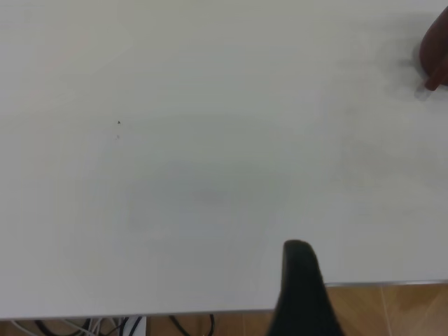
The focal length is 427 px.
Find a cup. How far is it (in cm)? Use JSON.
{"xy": [437, 49], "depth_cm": 51.6}
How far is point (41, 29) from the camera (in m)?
0.596
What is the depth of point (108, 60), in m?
0.576
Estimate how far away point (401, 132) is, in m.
0.535
